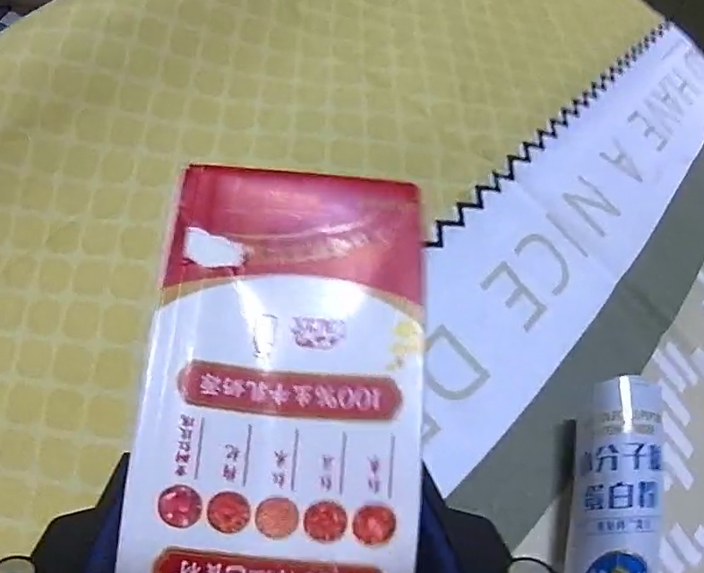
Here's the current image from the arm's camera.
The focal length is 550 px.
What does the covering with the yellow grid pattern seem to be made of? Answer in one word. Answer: Fabric
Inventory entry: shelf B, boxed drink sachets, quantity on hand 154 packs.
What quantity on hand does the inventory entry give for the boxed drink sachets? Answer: The entry gives 154 packs on hand.
closer one? pixel column 220, row 550 / the white-and-blue tube at column 621, row 460 Answer: pixel column 220, row 550
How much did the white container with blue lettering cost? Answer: Can't tell from the photo
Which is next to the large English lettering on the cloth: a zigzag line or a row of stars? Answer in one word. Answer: Zigzag
